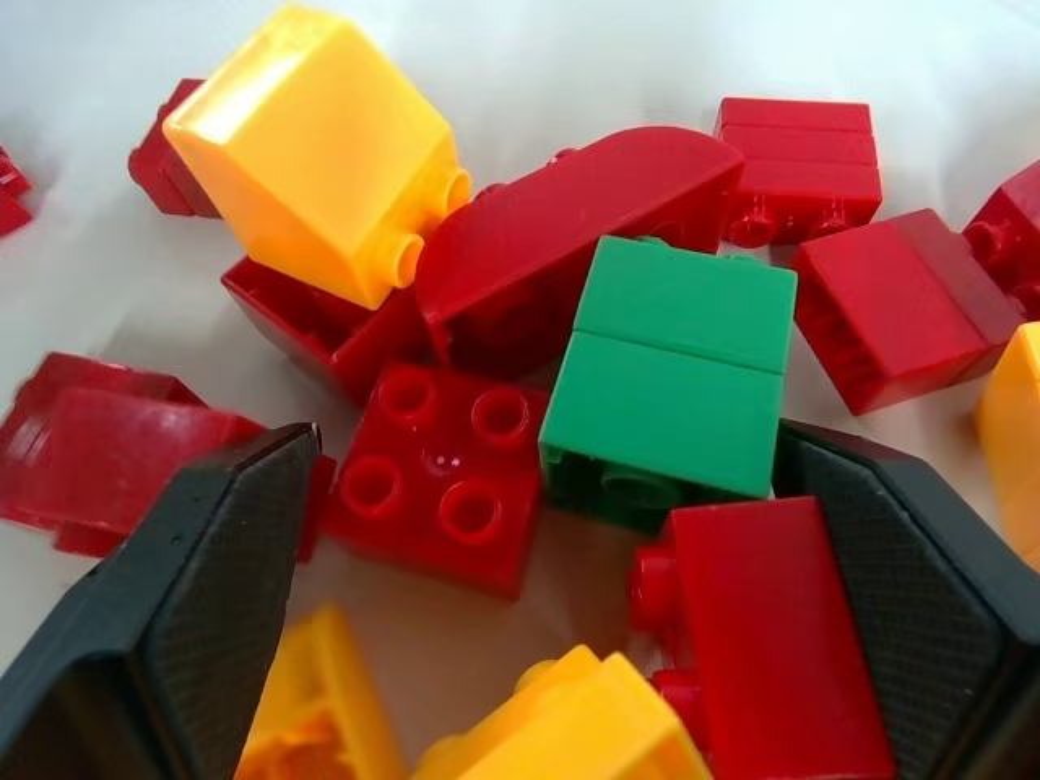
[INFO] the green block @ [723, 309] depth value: 3.7 in
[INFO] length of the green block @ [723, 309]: 1.2 in
